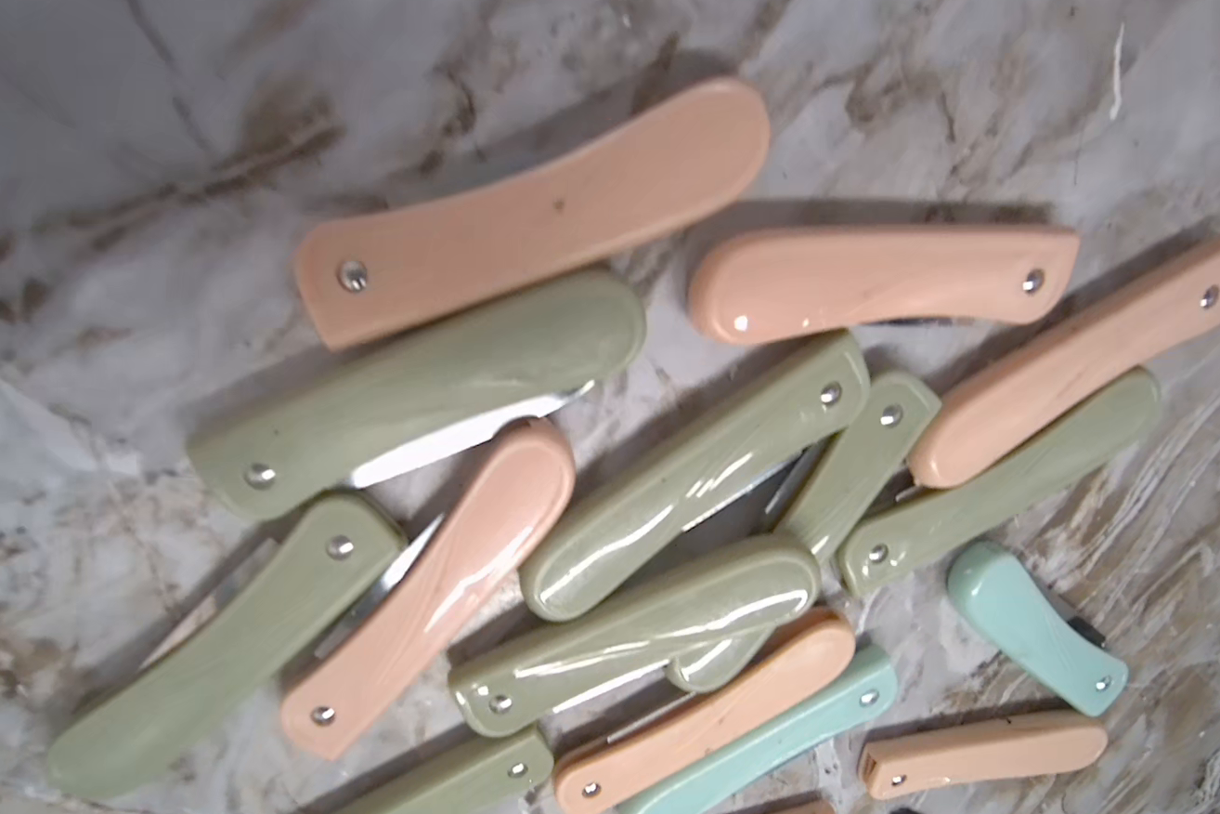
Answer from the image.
> What length does the sage-green fruit knife @ (510, 359) have? Give it in m. Tell me briefly.
Roughly 0.097 metres.
> Is it the mint teal knife @ (658, 811) or the sage-green fruit knife @ (510, 359) that's closer to the camera? Answer in a sentence.
The sage-green fruit knife is closer.
> So how far away from us is the sage green knife @ (479, 773) in this picture? Give it in m. Tell me briefly.
Roughly 0.173 metres.
> How wide is the sage-green fruit knife @ (510, 359) where the fingers would close on it? Give it in m. Answer in a sentence.
I'd estimate 0.026 metres.
